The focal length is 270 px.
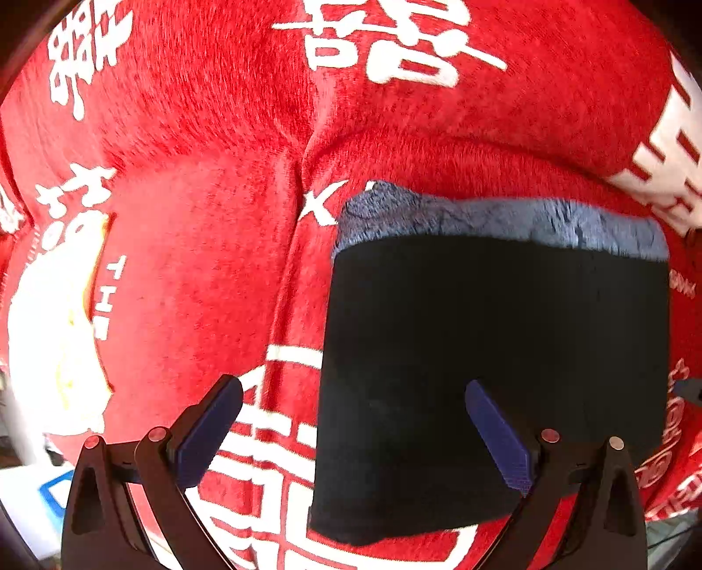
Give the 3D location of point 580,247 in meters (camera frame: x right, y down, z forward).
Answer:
(0.137, -0.031, 0.118)

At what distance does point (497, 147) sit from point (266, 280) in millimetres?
260

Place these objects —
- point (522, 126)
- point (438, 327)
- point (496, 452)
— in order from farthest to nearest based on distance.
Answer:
point (522, 126)
point (438, 327)
point (496, 452)

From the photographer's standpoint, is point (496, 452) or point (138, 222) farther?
point (138, 222)

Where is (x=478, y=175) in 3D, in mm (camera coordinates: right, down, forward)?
(123, -122, 228)

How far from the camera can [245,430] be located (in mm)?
186

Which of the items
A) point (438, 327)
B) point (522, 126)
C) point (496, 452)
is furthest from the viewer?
point (522, 126)

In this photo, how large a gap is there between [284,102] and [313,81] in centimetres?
3.3

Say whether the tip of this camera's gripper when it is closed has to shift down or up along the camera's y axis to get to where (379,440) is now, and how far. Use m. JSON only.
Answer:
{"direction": "down", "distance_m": 0.030}

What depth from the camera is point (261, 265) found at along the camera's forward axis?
219 millimetres

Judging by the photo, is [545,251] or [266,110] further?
[266,110]

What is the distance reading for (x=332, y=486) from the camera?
0.375ft

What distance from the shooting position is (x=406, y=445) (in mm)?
108

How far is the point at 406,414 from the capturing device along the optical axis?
0.11m

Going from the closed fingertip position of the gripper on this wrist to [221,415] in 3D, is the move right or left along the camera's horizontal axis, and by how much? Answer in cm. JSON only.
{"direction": "left", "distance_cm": 4.8}

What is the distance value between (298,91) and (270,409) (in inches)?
10.17

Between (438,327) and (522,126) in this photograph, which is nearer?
(438,327)

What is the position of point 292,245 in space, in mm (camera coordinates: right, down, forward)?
(-53, -46, 228)

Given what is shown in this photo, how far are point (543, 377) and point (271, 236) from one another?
8.88 inches

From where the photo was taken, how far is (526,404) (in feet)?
0.35

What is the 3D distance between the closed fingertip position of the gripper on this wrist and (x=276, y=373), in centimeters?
9.8

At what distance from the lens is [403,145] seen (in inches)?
9.29

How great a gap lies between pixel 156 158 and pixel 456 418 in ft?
1.24

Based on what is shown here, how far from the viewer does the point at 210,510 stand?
0.537ft

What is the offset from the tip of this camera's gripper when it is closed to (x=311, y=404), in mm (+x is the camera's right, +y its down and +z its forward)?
(-31, 44, 58)

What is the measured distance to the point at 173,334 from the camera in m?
0.20

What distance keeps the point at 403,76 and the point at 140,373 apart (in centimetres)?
33.4
